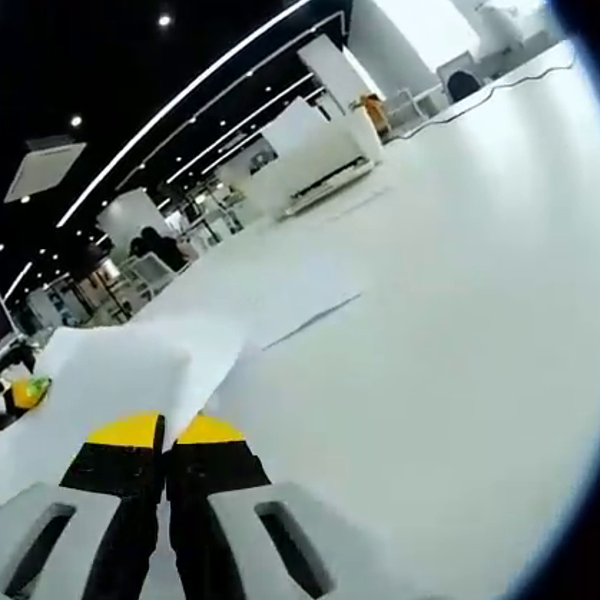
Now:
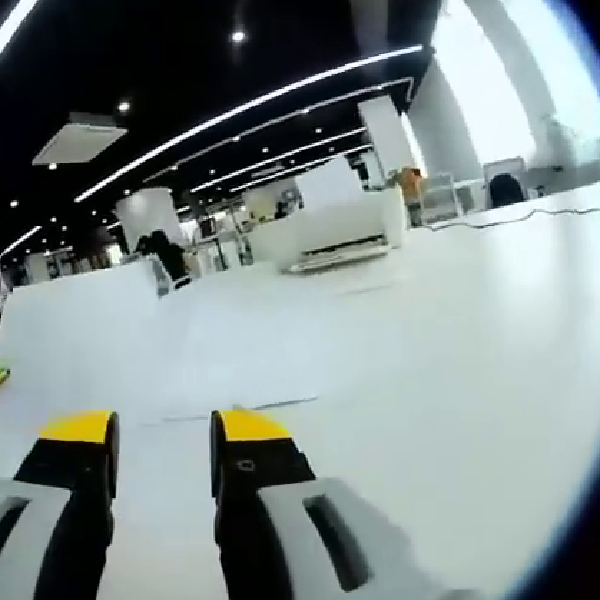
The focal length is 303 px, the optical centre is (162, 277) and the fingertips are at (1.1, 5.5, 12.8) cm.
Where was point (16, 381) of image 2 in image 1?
[53, 388]
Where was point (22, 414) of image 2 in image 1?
[67, 424]
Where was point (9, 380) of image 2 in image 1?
[51, 390]
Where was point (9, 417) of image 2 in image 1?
[55, 427]
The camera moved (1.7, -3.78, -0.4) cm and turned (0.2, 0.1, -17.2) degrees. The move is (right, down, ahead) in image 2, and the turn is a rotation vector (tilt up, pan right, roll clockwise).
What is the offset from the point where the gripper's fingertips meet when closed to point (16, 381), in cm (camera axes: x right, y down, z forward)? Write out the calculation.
Same point in image 1: (53, 388)
Lens distortion: too large to triangulate
Depth ≈ 28.3 cm
Right of the camera ≈ -15.7 cm
Down from the camera ≈ 11.2 cm
From the fingertips = (right, down, depth) − fingertips = (-15.7, 11.2, 28.3) − (1.1, 5.5, 12.8) = (-16.8, 5.7, 15.5) cm
Between the fingers? no
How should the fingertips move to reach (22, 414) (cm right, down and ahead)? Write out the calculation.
Same point in image 1: (67, 424)
Lens distortion: too large to triangulate
Depth ≈ 25.6 cm
Right of the camera ≈ -14.0 cm
Down from the camera ≈ 13.7 cm
From the fingertips = (right, down, depth) − fingertips = (-14.0, 13.7, 25.6) − (1.1, 5.5, 12.8) = (-15.1, 8.2, 12.8) cm
Between the fingers? no
